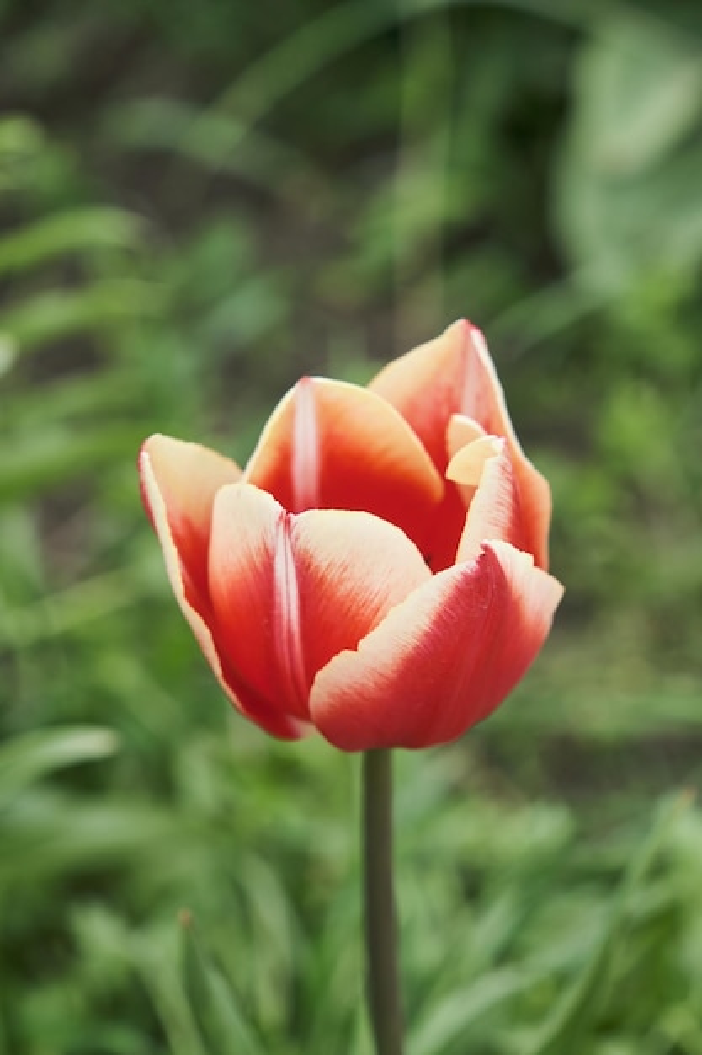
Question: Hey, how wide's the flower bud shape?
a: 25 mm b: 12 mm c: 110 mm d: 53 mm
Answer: d

